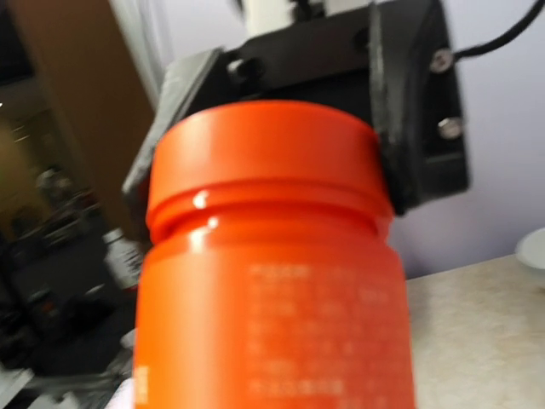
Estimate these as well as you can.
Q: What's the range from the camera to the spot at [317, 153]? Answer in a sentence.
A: I'd estimate 70 mm.
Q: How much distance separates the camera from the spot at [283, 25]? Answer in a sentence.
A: The spot at [283, 25] sits about 153 mm away.
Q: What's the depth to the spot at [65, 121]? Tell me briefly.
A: 1498 mm.
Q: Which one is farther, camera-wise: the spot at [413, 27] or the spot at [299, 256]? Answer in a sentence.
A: My answer is the spot at [413, 27].
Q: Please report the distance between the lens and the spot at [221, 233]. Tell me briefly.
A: Estimated at 64 mm.
